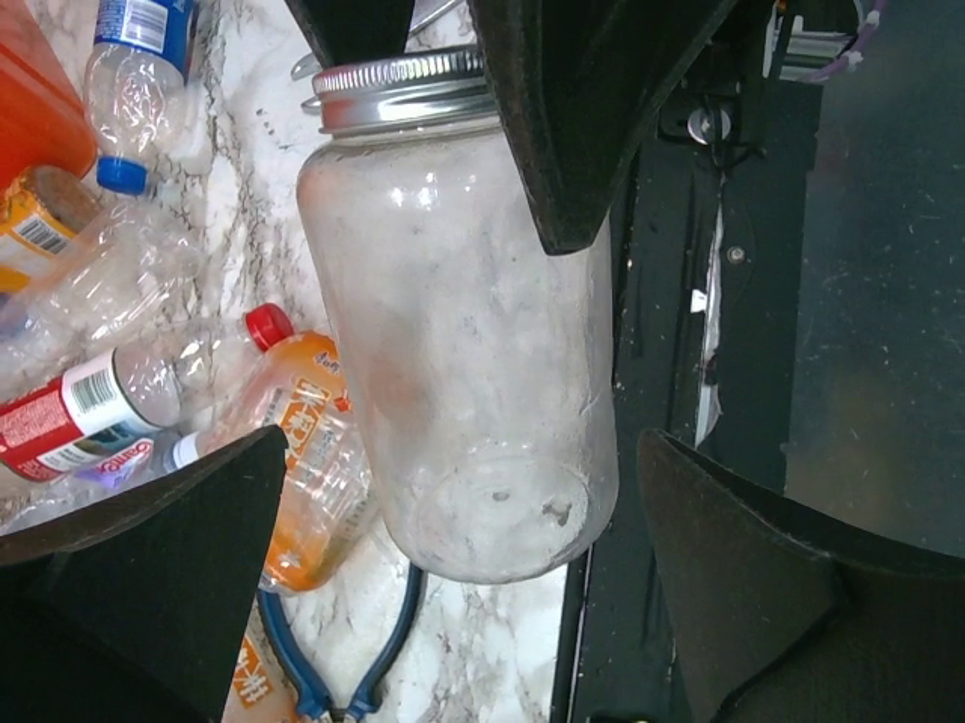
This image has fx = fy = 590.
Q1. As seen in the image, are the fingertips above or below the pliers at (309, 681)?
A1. above

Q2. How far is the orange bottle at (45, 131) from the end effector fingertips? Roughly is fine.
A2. 44 cm

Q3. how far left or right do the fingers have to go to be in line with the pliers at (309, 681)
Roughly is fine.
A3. left: 11 cm

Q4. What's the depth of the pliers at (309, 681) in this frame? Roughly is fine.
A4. 39 cm

